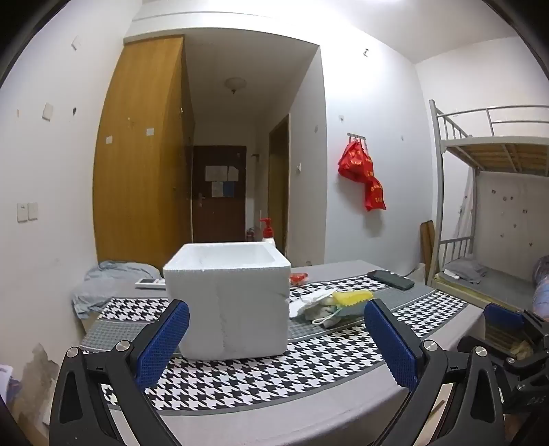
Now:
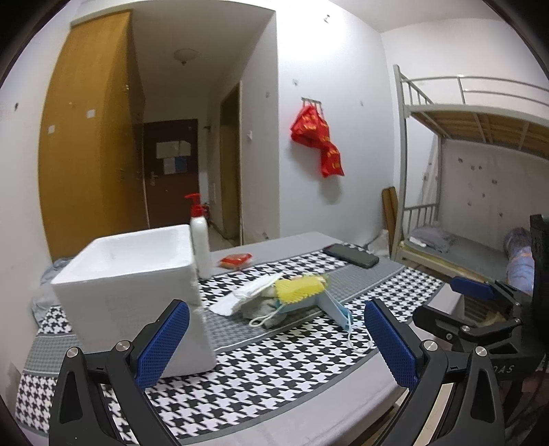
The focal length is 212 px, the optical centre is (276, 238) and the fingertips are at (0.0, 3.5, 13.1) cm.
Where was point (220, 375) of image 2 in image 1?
[289, 358]
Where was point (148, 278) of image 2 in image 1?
[255, 272]
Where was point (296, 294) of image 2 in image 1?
[352, 298]
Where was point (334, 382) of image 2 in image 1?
[377, 366]
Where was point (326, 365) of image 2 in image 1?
[370, 355]
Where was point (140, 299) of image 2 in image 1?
[245, 289]
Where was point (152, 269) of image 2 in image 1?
[258, 268]
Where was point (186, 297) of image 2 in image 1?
[282, 290]
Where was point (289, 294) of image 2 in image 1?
[348, 298]
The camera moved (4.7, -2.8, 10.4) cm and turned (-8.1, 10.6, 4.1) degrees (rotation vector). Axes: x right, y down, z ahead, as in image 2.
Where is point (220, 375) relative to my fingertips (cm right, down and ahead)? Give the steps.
Same point in image 1: (289, 358)
Lens distortion: too large to triangulate
Depth by eye: about 23.1 cm
Right of the camera: about -7.3 cm
Down from the camera: about 18.0 cm
From the fingertips = (right, down, depth) - fingertips = (-7.3, 18.0, 23.1) - (0.0, 3.5, 13.1) = (-7.3, 14.5, 10.0) cm
Between the fingers? no
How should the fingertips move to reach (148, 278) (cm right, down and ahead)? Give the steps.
Same point in image 1: (255, 272)
Lens distortion: too large to triangulate
Depth by eye: about 17.2 cm
Right of the camera: about -12.1 cm
Down from the camera: about 3.7 cm
From the fingertips = (right, down, depth) - fingertips = (-12.1, 3.7, 17.2) - (0.0, 3.5, 13.1) = (-12.1, 0.2, 4.1) cm
Between the fingers? no
